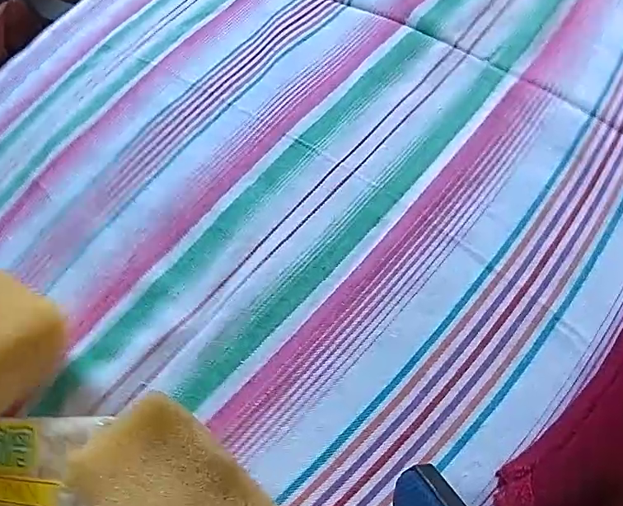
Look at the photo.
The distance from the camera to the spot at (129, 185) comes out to 24.0 cm.
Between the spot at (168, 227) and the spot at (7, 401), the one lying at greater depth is the spot at (168, 227).
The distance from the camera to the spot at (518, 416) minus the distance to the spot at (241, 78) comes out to -10.8 cm.
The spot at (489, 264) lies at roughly 18.2 cm from the camera.
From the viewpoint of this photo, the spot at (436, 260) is 18.8 cm away.
